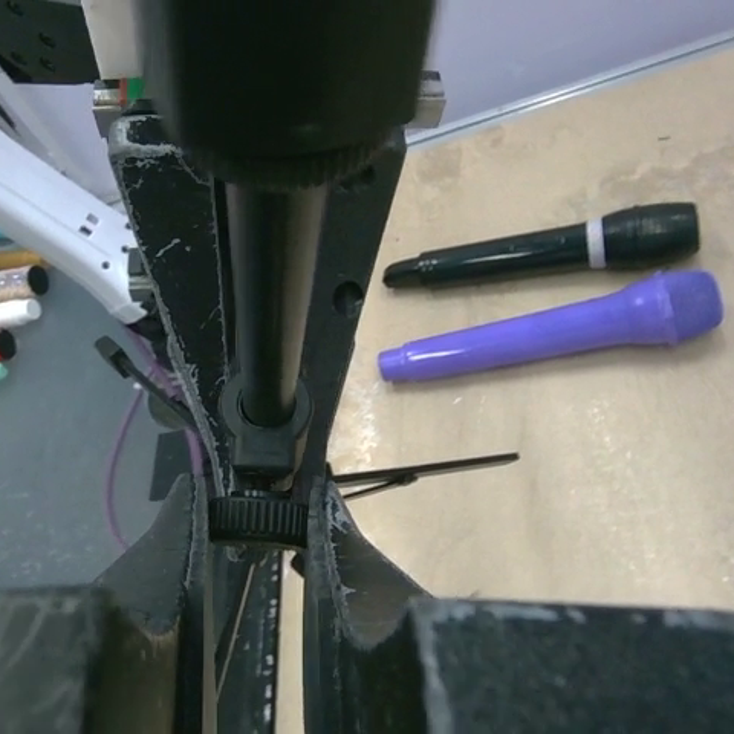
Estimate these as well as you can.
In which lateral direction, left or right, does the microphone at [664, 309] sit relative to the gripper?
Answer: Right.
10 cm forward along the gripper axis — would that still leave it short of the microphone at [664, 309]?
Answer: Yep.
